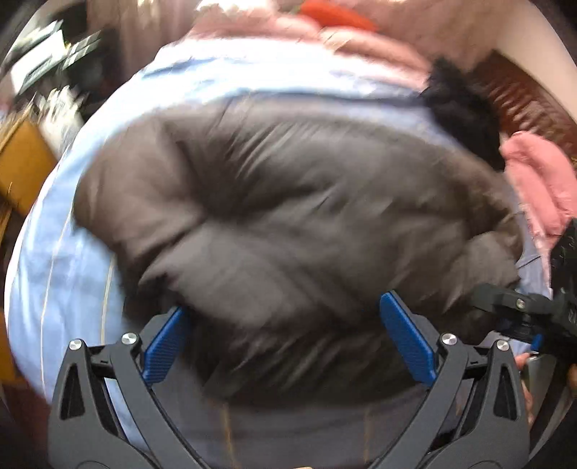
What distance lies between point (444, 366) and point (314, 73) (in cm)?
60.3

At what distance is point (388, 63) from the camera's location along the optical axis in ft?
2.328

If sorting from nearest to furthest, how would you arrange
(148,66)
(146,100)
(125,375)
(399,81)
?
1. (125,375)
2. (146,100)
3. (148,66)
4. (399,81)

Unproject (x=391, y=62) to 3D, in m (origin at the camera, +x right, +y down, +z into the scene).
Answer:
(0.484, -0.792, 0.747)

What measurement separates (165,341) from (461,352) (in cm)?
11.9

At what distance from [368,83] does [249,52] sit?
368 mm

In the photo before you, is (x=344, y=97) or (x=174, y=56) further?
(x=174, y=56)

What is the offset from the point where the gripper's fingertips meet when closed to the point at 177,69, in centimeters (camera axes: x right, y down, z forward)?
(-30.6, -47.3, 30.3)

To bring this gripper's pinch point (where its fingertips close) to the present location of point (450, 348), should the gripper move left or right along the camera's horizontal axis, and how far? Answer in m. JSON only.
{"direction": "right", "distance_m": 0.061}

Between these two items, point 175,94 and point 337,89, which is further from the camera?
point 337,89

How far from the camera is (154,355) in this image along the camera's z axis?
64 mm

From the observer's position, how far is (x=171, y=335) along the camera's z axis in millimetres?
83

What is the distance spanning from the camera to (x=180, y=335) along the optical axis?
0.307ft

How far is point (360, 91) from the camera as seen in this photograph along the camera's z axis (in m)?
0.448

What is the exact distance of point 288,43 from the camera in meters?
0.631

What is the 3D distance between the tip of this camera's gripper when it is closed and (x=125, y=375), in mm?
102

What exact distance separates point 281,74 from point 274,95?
0.122 meters

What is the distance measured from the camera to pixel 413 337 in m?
0.076

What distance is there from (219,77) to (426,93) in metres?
0.597

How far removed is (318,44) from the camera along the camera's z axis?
2.203ft

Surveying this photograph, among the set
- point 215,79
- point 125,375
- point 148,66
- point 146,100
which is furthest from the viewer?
point 148,66

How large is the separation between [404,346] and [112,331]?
0.794 feet

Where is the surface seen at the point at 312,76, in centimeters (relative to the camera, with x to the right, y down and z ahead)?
(5.5, -37.3, 45.0)

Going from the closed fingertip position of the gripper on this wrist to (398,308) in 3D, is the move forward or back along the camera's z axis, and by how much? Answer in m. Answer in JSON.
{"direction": "back", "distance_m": 0.035}

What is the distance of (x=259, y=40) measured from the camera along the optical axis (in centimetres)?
61.6

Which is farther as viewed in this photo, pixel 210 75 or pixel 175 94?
pixel 210 75

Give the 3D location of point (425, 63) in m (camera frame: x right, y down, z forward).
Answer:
(0.767, -0.934, 0.803)
